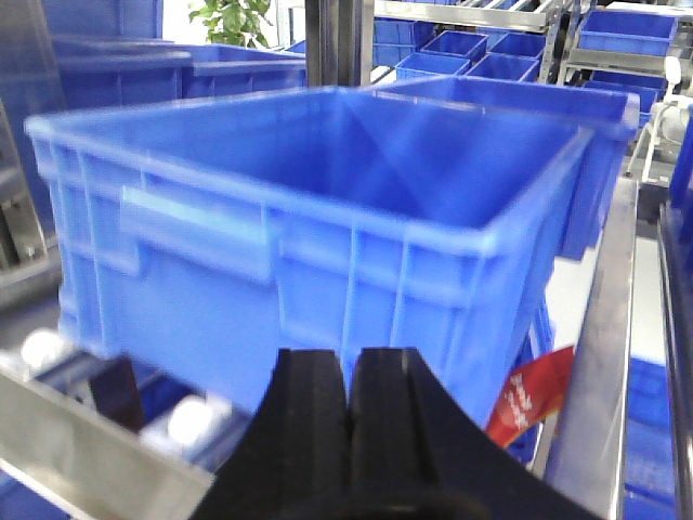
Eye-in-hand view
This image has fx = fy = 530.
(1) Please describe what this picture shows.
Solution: The picture shows an open plastic bin resting on a metal conveyor-like frame, with dark gripper jaws in the foreground and further bins and a leafy plant in the background.
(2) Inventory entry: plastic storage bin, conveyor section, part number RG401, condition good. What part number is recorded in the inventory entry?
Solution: The recorded part number is RG401.
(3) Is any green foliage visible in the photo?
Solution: Yes, green foliage is visible at the top of the photo.
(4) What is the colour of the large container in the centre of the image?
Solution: Blue
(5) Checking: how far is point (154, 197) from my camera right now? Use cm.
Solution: 29.3 cm
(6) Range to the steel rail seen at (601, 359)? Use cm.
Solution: 41.7 cm
